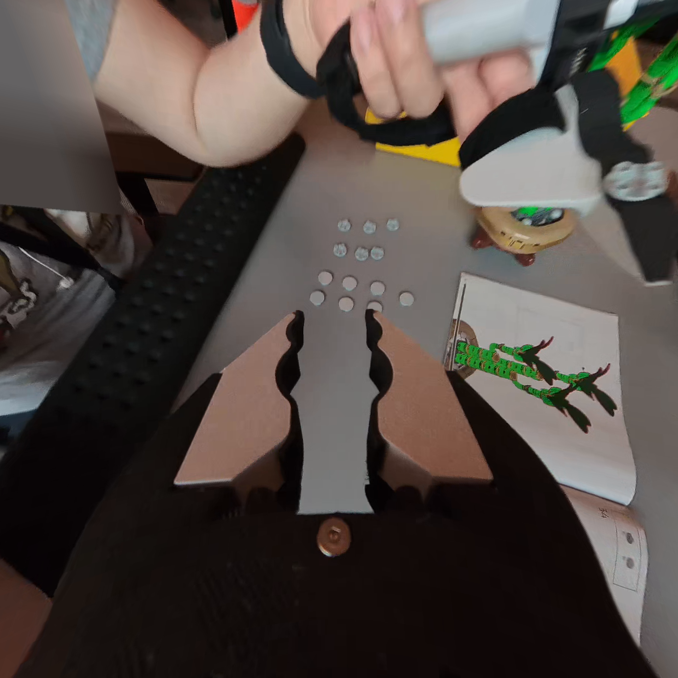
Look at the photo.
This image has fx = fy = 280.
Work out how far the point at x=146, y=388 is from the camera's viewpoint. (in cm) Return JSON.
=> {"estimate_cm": 25.0}
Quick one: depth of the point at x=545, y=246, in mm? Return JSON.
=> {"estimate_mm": 292}
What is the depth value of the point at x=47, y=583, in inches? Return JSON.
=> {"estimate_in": 7.9}
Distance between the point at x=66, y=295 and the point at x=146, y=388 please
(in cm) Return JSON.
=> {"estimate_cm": 15.2}
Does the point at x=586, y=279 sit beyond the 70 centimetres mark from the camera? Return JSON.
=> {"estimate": false}
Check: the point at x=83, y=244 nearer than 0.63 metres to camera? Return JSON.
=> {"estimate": true}
